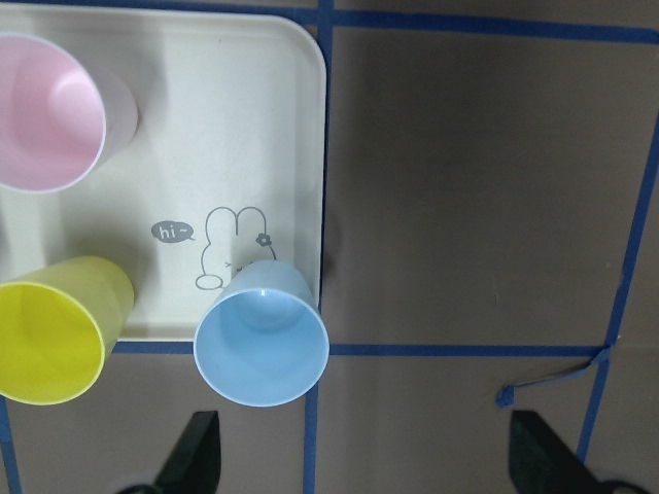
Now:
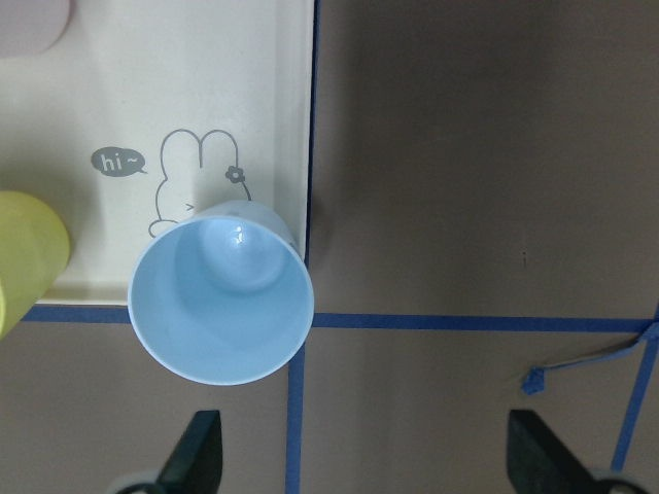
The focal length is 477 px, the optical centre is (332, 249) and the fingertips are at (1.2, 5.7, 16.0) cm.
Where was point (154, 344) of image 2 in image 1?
[211, 377]
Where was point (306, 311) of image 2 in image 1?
[322, 349]
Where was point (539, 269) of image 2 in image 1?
[507, 307]
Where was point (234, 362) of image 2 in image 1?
[268, 388]
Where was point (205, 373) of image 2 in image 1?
[247, 397]
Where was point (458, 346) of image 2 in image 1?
[443, 369]
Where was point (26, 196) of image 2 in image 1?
[102, 259]
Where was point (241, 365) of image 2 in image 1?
[274, 390]
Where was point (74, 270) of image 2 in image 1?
[136, 313]
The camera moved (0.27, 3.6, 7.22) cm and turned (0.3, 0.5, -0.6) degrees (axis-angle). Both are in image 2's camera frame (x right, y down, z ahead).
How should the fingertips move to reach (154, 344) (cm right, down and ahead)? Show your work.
Match in image 1: (211, 377)
Lens distortion: small
Corrected for the turn = (211, 377) rotated by (-0.3, -0.5, 0.6) degrees = (205, 379)
Shift in x = 205 - 154 = 51 px
Pixels from centre = 205 - 332 = -127 px
Depth = (focal length * move right - pixels from centre * move ahead) / shift = (477 * 0.27 - (-127) * 7.22) / 51 = (128.79 - (-916.94)) / 51 = 1045.73 / 51 = 20.5 cm
Right of the camera = (x - centre x) * depth / focal length = (154 - 332) * 20.5 / 477 = -7.6 cm
Down from the camera = (y - centre y) * depth / focal length = (344 - 249) * 20.5 / 477 = 4.1 cm
Offset = (right, down, depth) - fingertips = (-7.6, 4.1, 20.5) - (1.2, 5.7, 16.0) = (-8.8, -1.6, 4.5) cm
Would the fingertips close on that exact spot? no
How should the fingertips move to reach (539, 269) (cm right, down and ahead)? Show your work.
Match in image 1: (507, 307)
Lens distortion: small
Corrected for the turn = (507, 307) rotated by (-0.3, -0.5, 0.6) degrees = (502, 311)
Shift in y = 311 - 269 = 42 px
Pixels from centre = 311 - 249 = 62 px
Depth = (focal length * move down - pixels from centre * move ahead) / shift = (477 * 3.6 - 62 * 7.22) / 42 = (1717.2 - 447.64) / 42 = 1269.56 / 42 = 30.2 cm
Right of the camera = (x - centre x) * depth / focal length = (539 - 332) * 30.2 / 477 = 13.1 cm
Down from the camera = (y - centre y) * depth / focal length = (269 - 249) * 30.2 / 477 = 1.3 cm
Offset = (right, down, depth) - fingertips = (13.1, 1.3, 30.2) - (1.2, 5.7, 16.0) = (11.9, -4.4, 14.2) cm
Would the fingertips close on that exact spot? no
